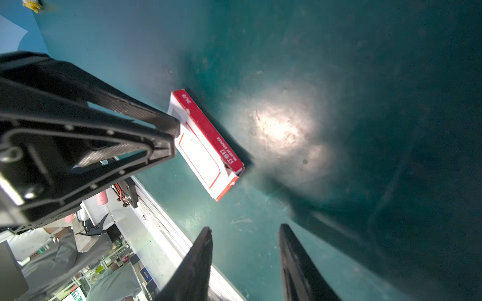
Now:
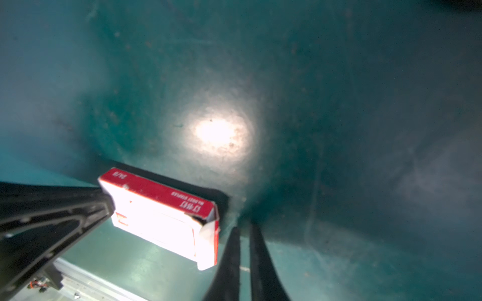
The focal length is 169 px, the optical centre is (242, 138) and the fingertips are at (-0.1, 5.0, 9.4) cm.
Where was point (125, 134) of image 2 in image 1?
[211, 79]
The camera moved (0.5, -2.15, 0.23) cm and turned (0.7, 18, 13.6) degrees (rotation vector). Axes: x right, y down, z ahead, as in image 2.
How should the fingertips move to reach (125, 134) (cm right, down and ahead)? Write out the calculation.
In image 1: (211, 79)
Lens distortion: small, but non-square pixels can throw off triangulation
Depth ~ 9.2 cm
Right of the camera = (x - centre x) * depth / focal length = (125 - 242) * 9.2 / 169 = -6.4 cm
Down from the camera = (y - centre y) * depth / focal length = (134 - 138) * 9.2 / 169 = -0.2 cm
From the fingertips = (right, down, depth) - fingertips = (-6.4, -0.2, 9.2) - (-0.1, 5.0, 9.4) = (-6.3, -5.2, -0.2) cm
If I closed now, would that point be between the fingertips? no
